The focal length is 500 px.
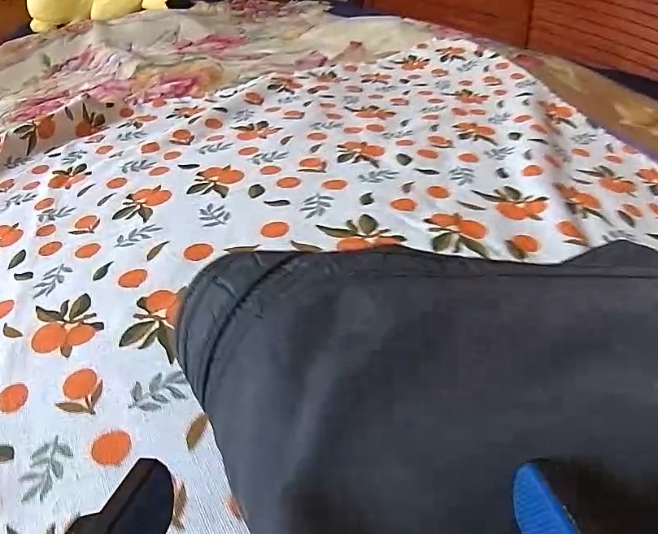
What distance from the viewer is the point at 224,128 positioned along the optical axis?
1.612ft

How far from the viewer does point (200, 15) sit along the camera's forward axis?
3.708 ft

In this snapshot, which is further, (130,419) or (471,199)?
(471,199)

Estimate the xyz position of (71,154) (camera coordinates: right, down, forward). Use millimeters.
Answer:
(-264, -123, 463)

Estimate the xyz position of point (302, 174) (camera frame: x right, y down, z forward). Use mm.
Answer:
(-21, -74, 395)

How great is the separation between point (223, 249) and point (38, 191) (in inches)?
8.70

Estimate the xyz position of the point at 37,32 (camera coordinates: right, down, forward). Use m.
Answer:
(-0.778, -0.662, 1.080)

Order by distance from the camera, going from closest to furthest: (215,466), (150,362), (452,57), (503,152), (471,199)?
(215,466) → (150,362) → (471,199) → (503,152) → (452,57)

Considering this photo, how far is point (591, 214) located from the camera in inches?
13.29

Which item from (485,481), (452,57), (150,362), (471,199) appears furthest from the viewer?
(452,57)

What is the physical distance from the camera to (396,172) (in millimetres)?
395

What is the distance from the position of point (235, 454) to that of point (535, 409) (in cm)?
9.0

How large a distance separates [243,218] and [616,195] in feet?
0.982

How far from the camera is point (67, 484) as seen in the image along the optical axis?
168 millimetres

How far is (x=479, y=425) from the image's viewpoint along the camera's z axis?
128mm

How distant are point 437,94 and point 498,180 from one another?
0.231 meters

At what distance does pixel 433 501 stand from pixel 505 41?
41.33 inches

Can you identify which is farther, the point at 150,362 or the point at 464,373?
the point at 150,362

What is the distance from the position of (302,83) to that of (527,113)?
282mm

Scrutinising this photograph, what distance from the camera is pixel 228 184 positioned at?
0.385 m

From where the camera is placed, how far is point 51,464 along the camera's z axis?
176mm

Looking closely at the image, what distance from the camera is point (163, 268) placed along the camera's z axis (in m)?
0.297

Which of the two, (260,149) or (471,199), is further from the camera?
(260,149)
